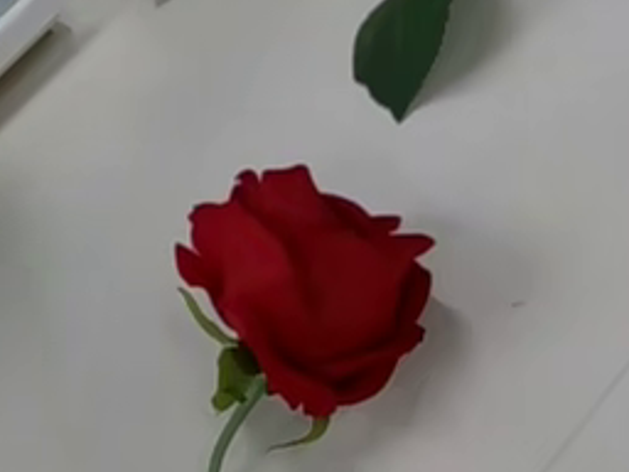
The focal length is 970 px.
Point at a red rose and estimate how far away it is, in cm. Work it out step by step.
Position in the image: (323, 303)
Edges: (192, 218), (407, 351)
Span in the image = √((407 − 192)² + (351 − 218)²) = 253 px
Real span ≈ 8.6 cm
Depth = focal length × real span / span in the image = 970 × 8.6 / 253 = 33.0 cm
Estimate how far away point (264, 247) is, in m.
0.307
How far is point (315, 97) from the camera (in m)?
0.462
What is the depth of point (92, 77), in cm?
58.7
